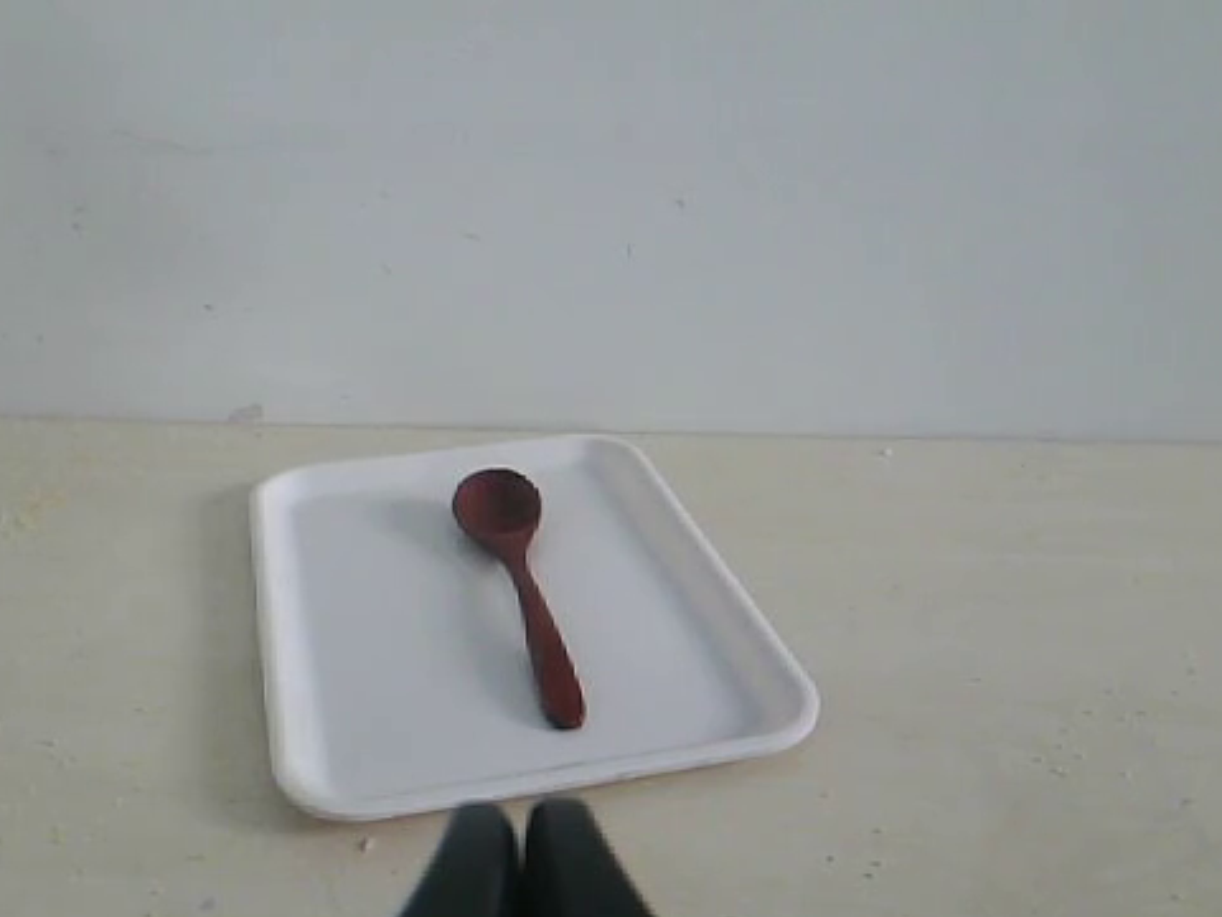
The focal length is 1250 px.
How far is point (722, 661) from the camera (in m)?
0.492
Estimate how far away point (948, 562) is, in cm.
55.6
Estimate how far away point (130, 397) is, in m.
0.691
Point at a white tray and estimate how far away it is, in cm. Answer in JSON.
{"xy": [395, 659], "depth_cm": 49.5}
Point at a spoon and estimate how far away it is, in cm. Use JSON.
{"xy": [496, 501], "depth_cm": 57.8}
